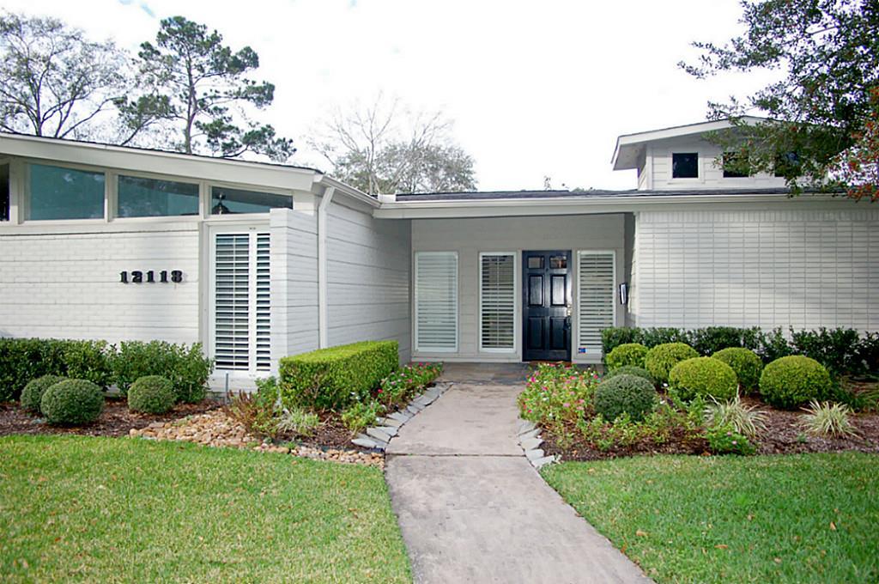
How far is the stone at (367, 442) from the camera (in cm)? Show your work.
Edges: (355, 438), (381, 448)
True size ≈ 25.1 cm
Size in pixels = √((381 − 355)² + (448 − 438)²) = 28 px
Focal length ≈ 660 px
Depth = focal length × true size / size in pixels = 660 × 25.1 / 28 = 591.6 cm
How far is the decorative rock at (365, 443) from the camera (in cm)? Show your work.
Edges: (354, 438), (382, 449)
True size ≈ 26.1 cm
Size in pixels = √((382 − 354)² + (449 − 438)²) = 30 px
Depth = focal length × true size / size in pixels = 660 × 26.1 / 30 = 574.2 cm
